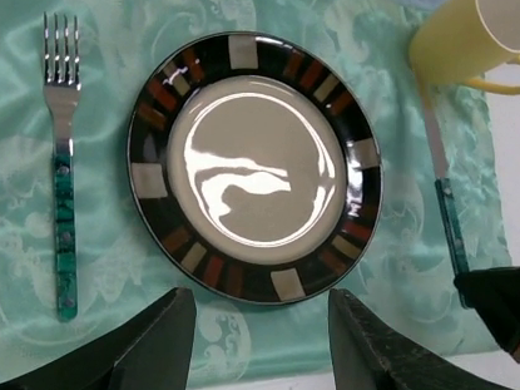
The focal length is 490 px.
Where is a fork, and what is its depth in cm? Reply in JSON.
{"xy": [63, 187], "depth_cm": 33.7}
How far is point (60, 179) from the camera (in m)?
0.337
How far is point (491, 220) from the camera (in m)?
0.521
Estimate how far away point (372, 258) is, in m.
0.448
